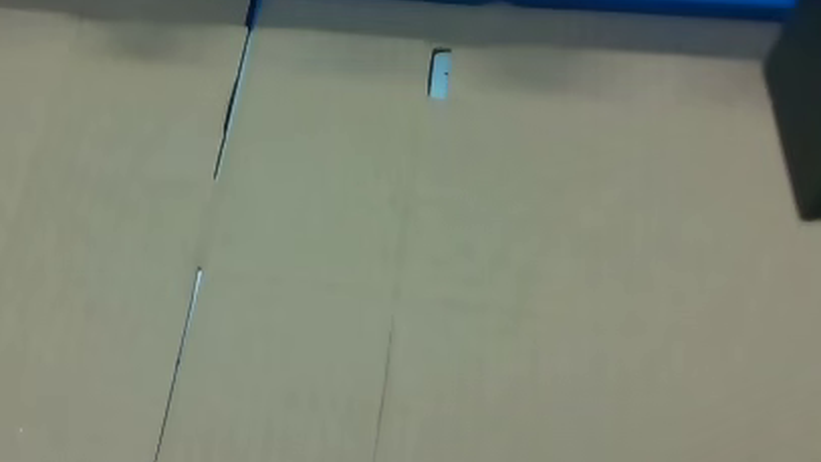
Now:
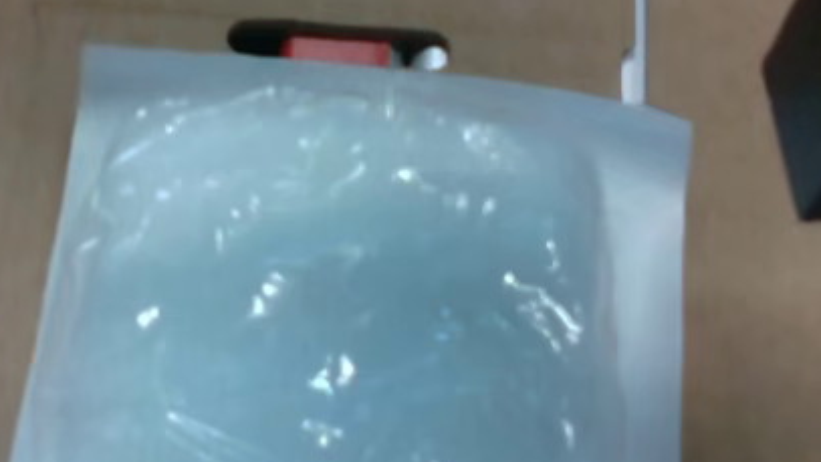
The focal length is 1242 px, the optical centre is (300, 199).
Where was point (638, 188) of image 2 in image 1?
out of view
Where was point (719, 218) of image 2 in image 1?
out of view
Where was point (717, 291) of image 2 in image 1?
out of view
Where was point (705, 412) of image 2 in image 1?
out of view
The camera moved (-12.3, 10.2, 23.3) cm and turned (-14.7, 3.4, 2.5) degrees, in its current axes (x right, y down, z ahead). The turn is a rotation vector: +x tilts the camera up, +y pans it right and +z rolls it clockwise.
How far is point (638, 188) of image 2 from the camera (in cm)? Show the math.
In image 1: out of view, so can't triangulate
Estimated depth: about 14.2 cm
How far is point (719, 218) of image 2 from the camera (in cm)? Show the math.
In image 1: out of view, so can't triangulate
Estimated depth: about 14.8 cm
